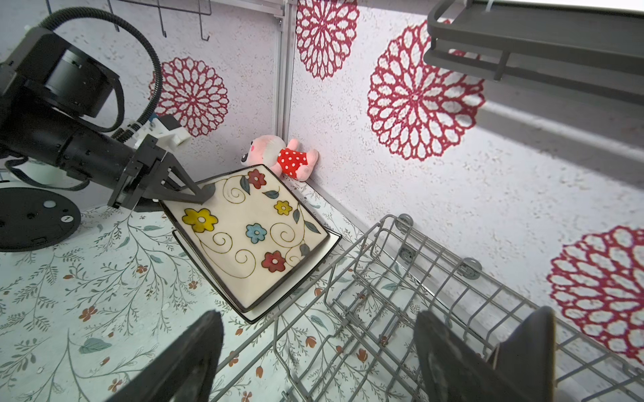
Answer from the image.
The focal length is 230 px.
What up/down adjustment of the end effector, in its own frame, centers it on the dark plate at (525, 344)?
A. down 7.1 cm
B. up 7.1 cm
A.
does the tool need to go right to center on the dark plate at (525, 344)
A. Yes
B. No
A.
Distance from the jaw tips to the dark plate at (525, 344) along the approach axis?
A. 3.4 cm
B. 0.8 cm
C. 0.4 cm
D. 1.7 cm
A.
